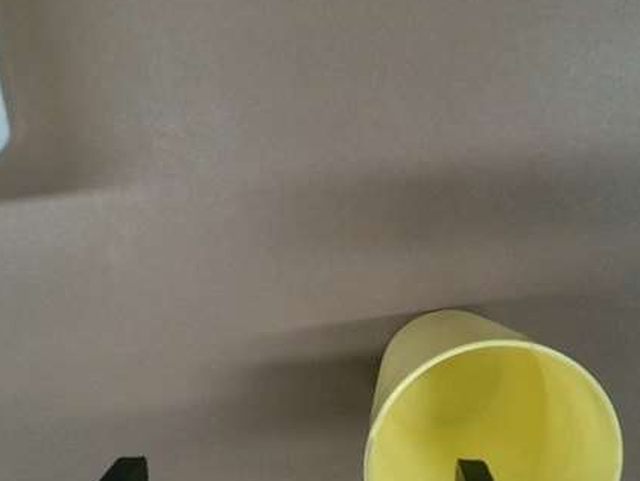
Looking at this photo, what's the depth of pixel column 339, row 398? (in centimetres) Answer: 24.8 centimetres.
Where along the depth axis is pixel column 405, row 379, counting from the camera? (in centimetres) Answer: 16.6 centimetres.
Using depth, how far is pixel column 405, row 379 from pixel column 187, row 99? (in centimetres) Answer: 14.0 centimetres.
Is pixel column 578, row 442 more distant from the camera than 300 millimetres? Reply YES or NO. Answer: NO.
